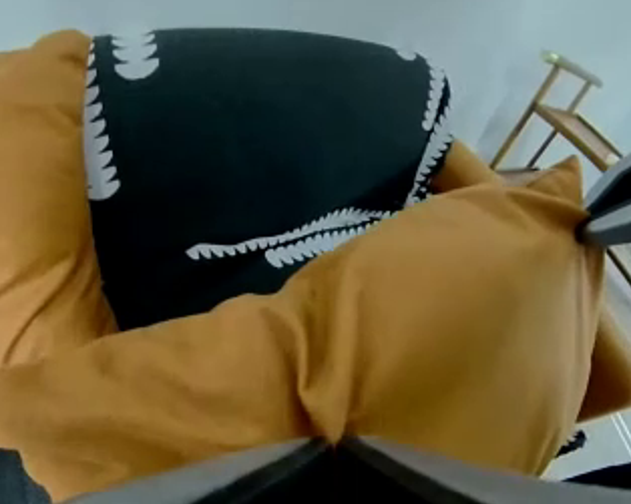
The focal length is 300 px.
[request] Tell me the distance between the camera and point [356, 121]. Measure in inches. Round it. Digits only.
[reply] 18
[request] Tell me the distance between the camera and point [201, 89]. Measure in inches. Round it. Digits only.
[reply] 13
[request] Tell me the distance between the camera and point [274, 290]. Measure in inches. Round it. Digits only.
[reply] 17
